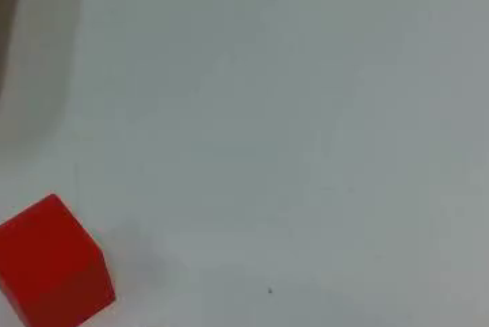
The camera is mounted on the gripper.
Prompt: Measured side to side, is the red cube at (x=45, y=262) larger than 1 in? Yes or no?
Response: Yes.

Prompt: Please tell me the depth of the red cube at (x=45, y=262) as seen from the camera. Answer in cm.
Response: 41 cm.

